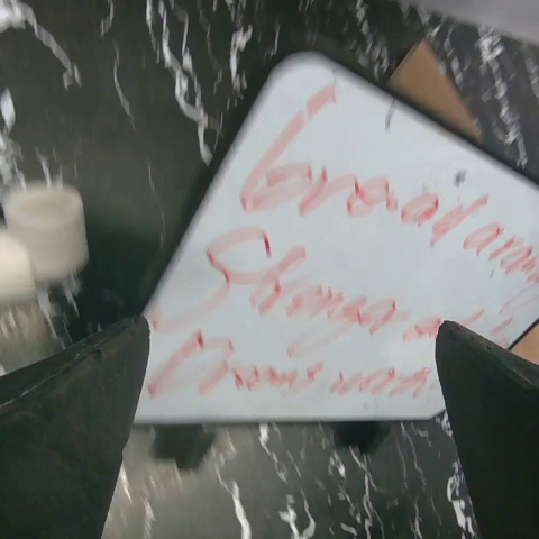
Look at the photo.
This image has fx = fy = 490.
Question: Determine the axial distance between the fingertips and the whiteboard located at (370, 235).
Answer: 3.2 inches

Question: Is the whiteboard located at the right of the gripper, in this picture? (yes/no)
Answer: Yes

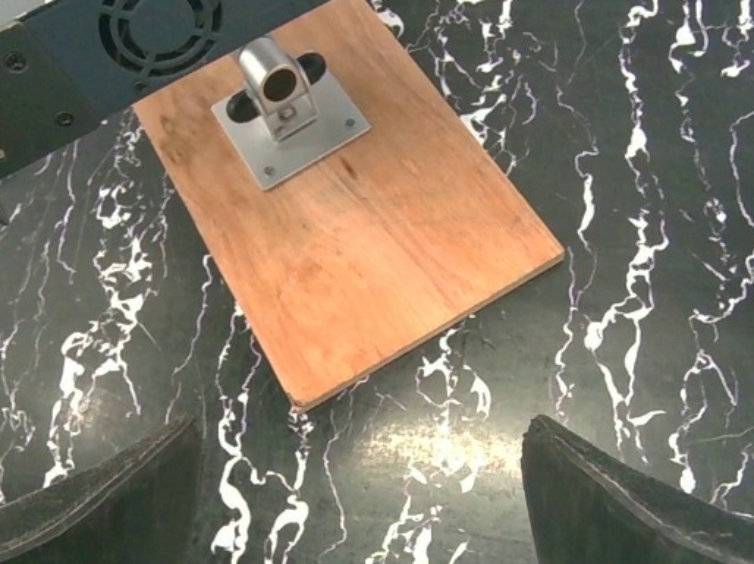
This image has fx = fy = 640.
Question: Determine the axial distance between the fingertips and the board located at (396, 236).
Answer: 11.1 inches

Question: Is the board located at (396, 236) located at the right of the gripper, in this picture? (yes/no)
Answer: Yes

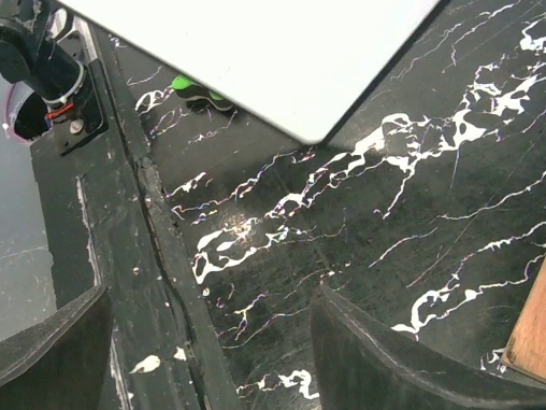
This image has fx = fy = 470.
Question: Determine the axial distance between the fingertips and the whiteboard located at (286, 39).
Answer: 8.8 inches

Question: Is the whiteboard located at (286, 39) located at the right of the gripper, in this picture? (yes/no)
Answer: Yes

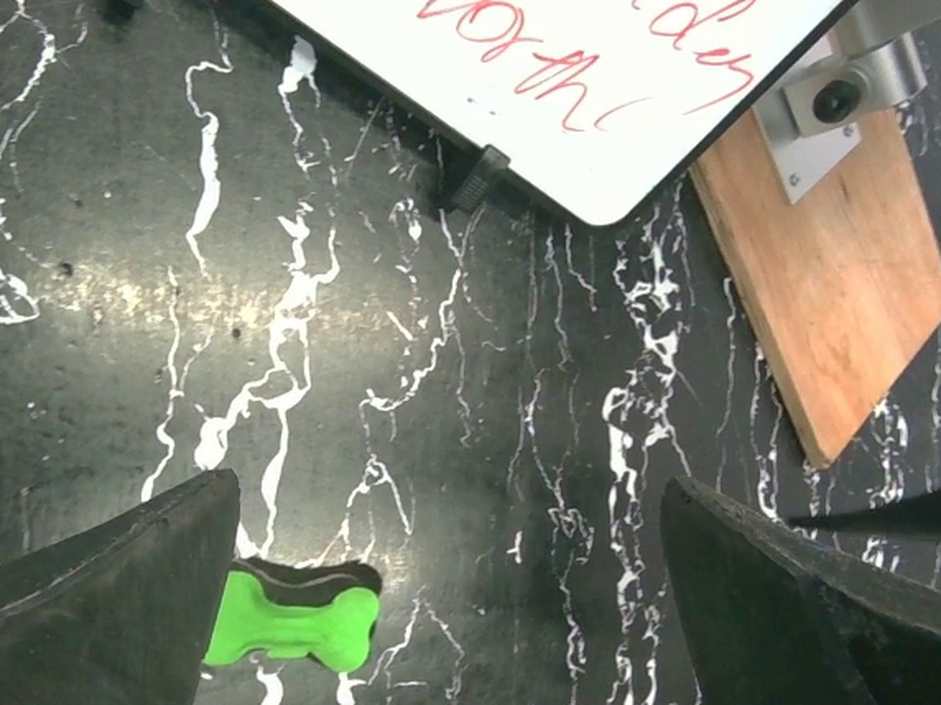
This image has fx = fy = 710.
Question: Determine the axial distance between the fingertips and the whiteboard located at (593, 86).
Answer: 8.4 inches

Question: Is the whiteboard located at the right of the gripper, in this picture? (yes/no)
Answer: Yes

